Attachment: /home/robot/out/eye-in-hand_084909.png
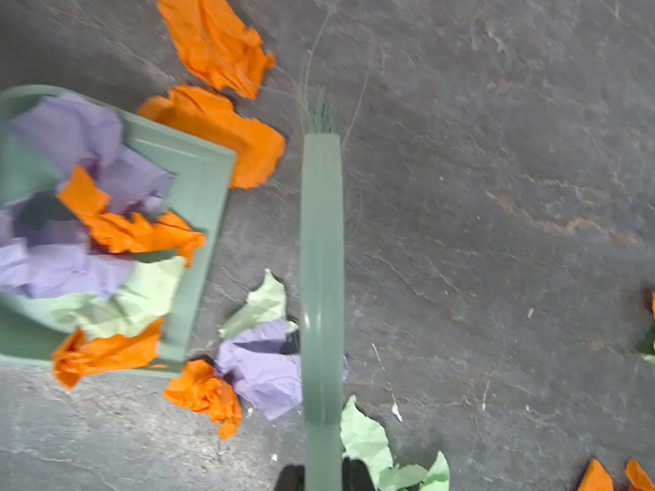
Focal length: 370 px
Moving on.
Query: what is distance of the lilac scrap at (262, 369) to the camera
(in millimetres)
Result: 248 mm
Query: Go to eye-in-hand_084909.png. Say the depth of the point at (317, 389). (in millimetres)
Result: 80 mm
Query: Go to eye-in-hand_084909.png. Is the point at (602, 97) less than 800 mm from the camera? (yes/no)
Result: yes
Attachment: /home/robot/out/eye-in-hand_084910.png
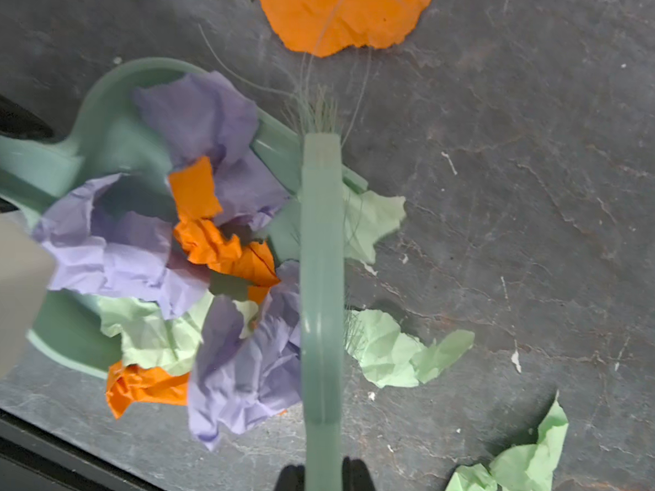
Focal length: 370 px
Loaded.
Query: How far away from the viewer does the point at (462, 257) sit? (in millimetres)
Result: 231 mm
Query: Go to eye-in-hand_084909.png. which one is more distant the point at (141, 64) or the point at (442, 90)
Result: the point at (442, 90)
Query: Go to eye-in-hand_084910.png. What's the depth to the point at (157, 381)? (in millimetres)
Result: 171 mm
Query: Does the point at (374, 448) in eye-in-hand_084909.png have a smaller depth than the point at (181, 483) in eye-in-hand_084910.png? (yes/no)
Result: no
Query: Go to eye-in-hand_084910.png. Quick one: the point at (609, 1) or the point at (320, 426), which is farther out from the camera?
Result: the point at (609, 1)
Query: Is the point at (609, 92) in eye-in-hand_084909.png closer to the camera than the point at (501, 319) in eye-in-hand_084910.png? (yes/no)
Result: no
